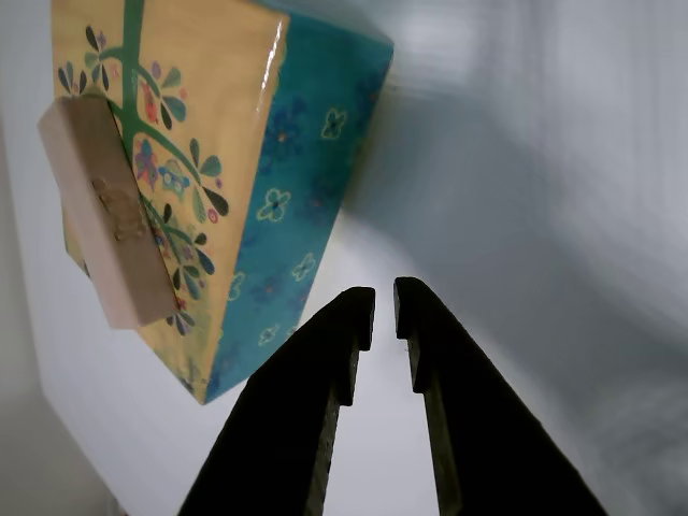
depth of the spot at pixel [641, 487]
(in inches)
I'd say 5.8 in.

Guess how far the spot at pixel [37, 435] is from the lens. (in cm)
I'd estimate 50.9 cm.

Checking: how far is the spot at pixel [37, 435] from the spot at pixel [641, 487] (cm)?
Roughly 60.1 cm in a straight line.

